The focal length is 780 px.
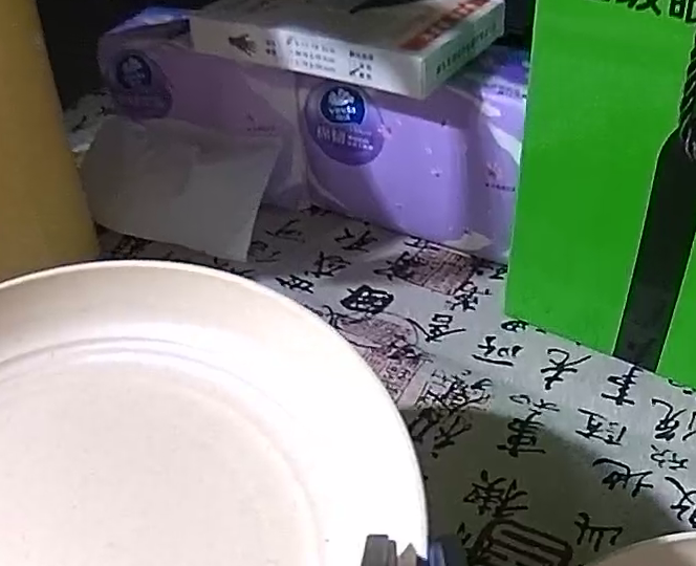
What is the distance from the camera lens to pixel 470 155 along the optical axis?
1.209 feet

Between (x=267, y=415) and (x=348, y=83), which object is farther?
(x=348, y=83)

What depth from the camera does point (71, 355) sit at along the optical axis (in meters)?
0.222

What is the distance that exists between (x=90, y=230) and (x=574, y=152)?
253mm

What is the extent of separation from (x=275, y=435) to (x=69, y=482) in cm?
5.7

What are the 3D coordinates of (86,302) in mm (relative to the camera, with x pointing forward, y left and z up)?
(223, 78, -5)

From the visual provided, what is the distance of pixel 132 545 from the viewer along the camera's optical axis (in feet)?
0.576

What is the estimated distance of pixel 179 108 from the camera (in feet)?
1.432

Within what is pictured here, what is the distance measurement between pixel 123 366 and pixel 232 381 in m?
0.035

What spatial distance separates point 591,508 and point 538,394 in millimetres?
65

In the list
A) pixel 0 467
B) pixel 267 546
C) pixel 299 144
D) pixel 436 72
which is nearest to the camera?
pixel 267 546

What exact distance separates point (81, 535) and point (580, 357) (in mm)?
247

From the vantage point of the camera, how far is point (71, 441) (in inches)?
7.90

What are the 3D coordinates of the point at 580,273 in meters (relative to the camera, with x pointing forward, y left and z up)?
(0.340, -0.104, 0.006)

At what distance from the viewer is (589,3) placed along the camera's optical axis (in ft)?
0.893

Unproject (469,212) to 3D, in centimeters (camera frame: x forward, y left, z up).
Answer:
(39.0, -6.1, 3.6)

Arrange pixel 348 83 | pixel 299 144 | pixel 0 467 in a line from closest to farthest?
pixel 0 467 → pixel 348 83 → pixel 299 144

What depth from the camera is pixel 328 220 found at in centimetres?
44.8

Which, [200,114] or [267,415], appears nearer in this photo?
[267,415]

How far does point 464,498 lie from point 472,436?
28 mm

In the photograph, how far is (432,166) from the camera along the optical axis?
38.4 cm

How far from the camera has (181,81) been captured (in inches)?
16.66

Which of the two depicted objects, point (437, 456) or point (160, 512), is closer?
point (160, 512)
